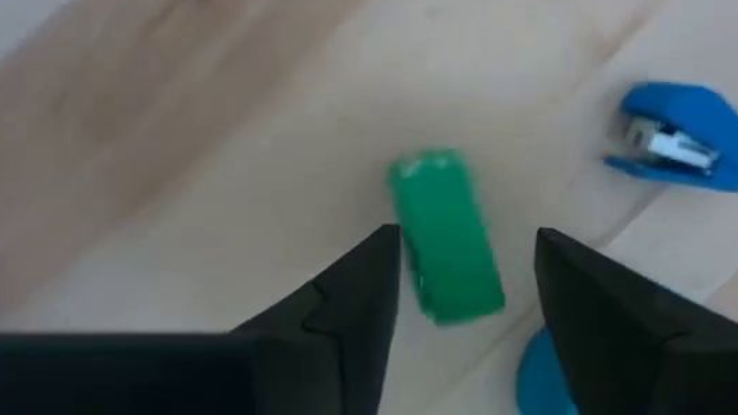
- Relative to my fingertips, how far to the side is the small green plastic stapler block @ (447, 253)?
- It comes to 0.6 centimetres to the left.
